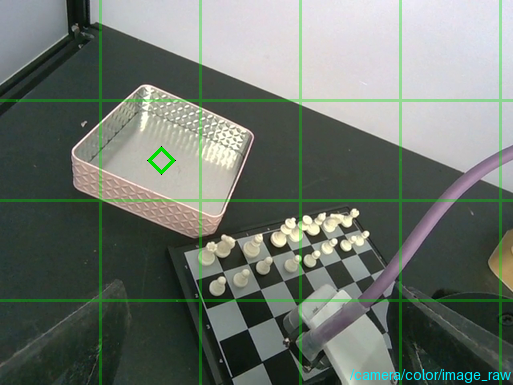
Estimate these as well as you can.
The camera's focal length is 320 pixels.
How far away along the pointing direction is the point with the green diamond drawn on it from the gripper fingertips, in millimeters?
322
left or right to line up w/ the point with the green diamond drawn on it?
left
